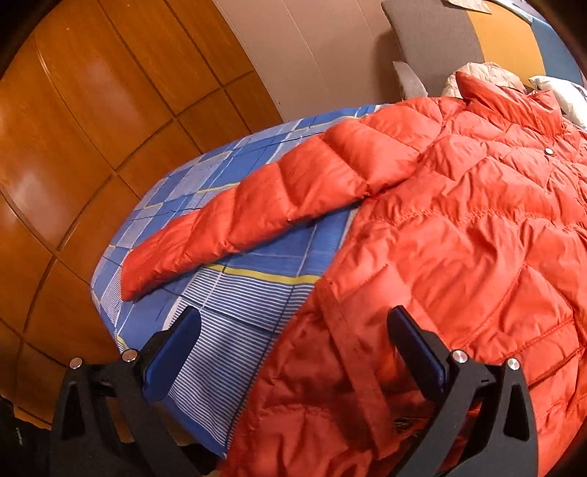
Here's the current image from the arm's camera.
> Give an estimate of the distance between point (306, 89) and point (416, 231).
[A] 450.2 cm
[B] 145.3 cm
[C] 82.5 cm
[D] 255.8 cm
B
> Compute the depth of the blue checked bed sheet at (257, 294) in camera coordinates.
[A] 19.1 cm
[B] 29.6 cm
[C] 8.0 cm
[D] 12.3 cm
A
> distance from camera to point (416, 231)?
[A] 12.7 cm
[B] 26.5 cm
A
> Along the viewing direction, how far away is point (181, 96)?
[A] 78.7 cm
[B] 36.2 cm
A
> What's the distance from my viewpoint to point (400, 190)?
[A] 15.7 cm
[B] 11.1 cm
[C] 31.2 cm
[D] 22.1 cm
A
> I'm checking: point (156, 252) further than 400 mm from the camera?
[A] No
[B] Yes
A
